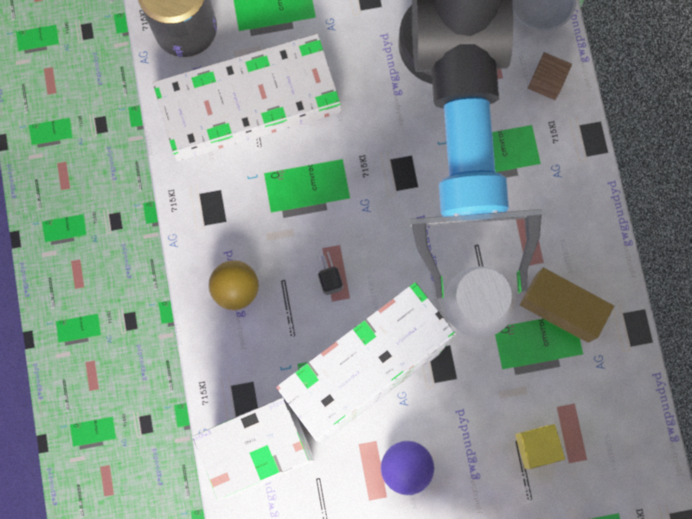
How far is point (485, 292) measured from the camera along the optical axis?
940mm

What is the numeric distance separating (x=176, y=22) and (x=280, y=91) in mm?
137

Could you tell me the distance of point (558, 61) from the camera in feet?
4.025

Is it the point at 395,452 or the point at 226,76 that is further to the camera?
the point at 226,76

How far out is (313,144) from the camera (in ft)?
4.092

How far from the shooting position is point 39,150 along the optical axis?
76.34 inches

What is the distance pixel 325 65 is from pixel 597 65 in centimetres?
70.0

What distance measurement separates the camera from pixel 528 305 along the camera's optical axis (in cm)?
119.1

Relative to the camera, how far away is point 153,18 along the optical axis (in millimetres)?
1163

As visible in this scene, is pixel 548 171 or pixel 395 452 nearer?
pixel 395 452

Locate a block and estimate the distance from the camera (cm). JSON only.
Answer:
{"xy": [567, 305], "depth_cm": 116.2}

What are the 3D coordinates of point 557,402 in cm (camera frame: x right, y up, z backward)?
(23.0, -15.6, -119.4)

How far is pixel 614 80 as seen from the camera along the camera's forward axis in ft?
5.553

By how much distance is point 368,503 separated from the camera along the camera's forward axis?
46.28 inches

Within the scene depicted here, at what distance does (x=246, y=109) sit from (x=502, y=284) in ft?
1.361

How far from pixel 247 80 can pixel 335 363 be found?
1.271 feet

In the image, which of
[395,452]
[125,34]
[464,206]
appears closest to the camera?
[464,206]

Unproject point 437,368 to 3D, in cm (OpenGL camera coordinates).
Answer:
(10.0, -12.0, -120.1)
